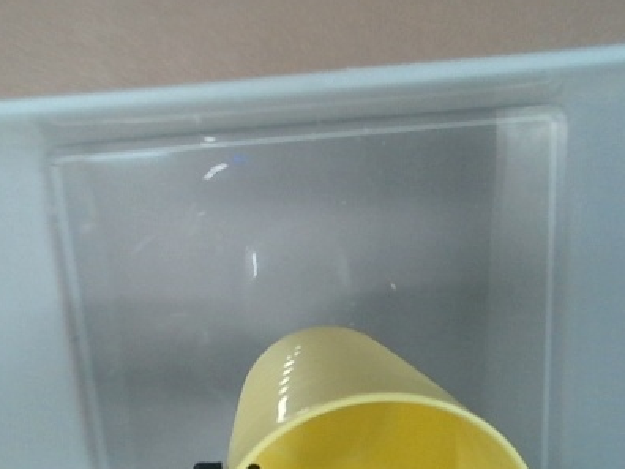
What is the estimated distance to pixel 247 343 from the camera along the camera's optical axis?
0.859ft

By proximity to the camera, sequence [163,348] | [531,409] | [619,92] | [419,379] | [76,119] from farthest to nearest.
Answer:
[531,409], [163,348], [619,92], [76,119], [419,379]

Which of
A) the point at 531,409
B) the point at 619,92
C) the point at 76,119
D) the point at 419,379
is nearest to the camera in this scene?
the point at 419,379

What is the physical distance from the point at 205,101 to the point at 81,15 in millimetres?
79

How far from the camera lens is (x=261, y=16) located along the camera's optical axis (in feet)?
0.804

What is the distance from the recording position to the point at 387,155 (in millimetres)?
257

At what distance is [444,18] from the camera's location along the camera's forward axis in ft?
0.828

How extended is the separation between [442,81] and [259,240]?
9.6cm

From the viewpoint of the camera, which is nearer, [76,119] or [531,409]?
[76,119]

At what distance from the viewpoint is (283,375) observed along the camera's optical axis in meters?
0.181

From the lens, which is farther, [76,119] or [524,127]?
[524,127]

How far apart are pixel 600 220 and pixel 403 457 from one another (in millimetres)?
125

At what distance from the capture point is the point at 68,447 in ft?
0.789

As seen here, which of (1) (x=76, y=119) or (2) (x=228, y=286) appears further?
(2) (x=228, y=286)

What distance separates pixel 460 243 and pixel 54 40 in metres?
0.184

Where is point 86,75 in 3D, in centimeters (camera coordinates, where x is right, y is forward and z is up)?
(-9.0, 24.1, 6.3)

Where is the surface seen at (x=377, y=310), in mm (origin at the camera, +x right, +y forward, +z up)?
(28, 266, -33)

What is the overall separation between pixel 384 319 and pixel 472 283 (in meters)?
0.041

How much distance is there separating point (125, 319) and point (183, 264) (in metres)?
0.035

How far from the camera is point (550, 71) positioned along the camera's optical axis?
0.197m

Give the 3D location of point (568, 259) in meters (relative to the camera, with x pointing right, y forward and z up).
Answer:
(0.109, 0.269, -0.011)

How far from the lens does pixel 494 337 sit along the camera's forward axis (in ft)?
0.896

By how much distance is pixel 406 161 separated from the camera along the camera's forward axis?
25.8cm
